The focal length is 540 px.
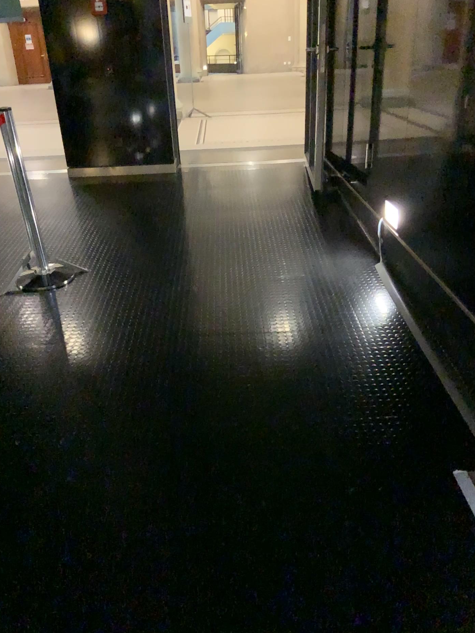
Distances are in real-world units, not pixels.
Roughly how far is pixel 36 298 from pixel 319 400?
5.91 ft

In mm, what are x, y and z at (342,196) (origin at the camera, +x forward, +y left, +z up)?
(4130, -798, 915)

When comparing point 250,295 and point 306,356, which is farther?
point 250,295

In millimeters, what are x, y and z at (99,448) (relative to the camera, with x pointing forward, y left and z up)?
(2069, 524, -505)

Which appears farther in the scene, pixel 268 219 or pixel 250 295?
pixel 268 219

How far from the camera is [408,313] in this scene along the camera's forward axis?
281 centimetres

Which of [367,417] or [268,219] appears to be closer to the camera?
[367,417]

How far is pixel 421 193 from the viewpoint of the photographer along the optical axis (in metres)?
2.95

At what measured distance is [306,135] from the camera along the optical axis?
434cm

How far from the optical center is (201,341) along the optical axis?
2691 mm

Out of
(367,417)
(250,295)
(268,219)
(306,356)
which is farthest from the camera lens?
(268,219)

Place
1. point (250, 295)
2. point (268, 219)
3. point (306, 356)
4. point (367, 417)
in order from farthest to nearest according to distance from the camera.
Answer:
point (268, 219) > point (250, 295) > point (306, 356) > point (367, 417)

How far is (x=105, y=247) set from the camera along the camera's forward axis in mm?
3746

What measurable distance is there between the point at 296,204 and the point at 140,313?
191 centimetres

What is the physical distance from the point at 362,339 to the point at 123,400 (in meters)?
1.18

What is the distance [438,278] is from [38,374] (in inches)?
77.1

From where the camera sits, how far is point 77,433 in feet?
7.05

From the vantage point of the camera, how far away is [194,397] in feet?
7.61

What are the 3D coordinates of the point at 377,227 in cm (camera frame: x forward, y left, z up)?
(326, -84, 54)

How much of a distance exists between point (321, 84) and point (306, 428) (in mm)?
2934

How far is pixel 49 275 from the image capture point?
10.9 feet

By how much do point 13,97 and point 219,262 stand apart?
155cm

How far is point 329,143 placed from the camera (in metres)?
4.18
